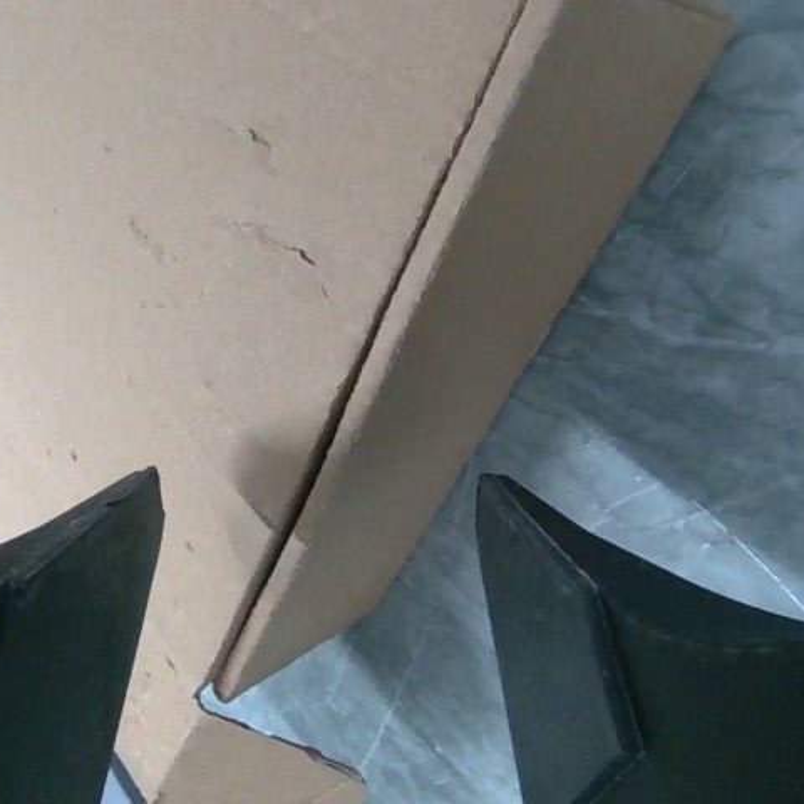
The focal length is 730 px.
<question>What's the remaining forward stroke to the box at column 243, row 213? Use centimeters. Reply in plain English.</question>
<answer>Along where the gripper points, the separation between its tips and the box is 3.5 cm.</answer>
<question>Is the target, the box, left or right of where the fingers are? Reply in plain English.</question>
<answer>The lateral correction needed for the box is to the left.</answer>
